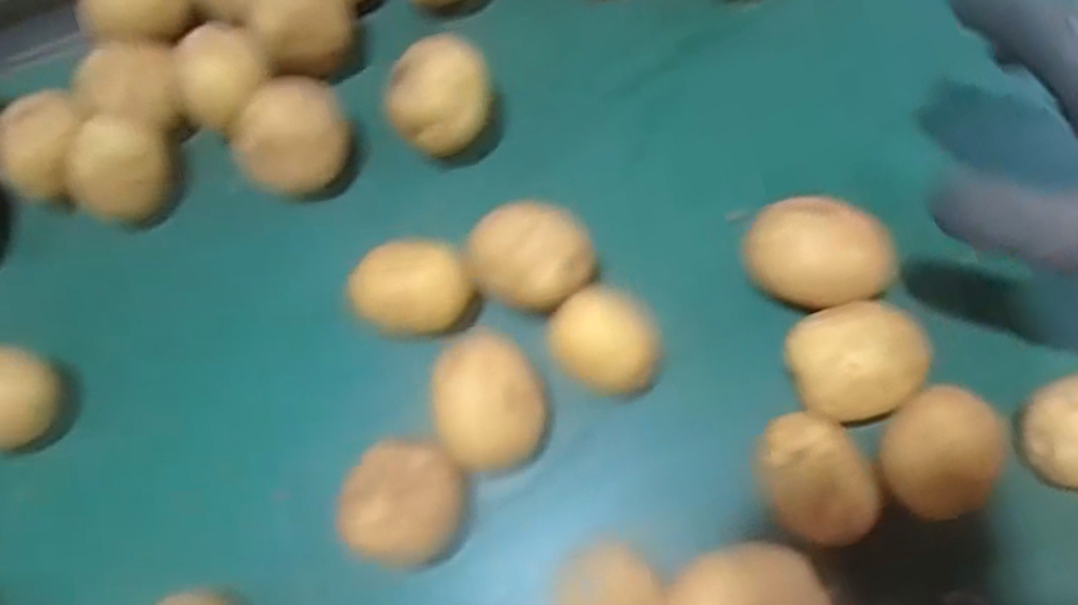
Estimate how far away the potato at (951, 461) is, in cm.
37.5
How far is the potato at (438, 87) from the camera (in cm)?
45.8
